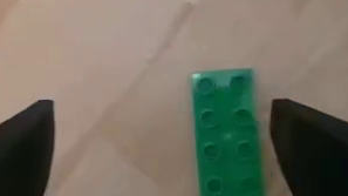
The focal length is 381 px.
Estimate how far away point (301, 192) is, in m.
0.09
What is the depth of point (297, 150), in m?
0.09
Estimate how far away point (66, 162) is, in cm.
22.0
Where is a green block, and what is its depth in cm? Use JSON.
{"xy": [226, 134], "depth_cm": 18.6}
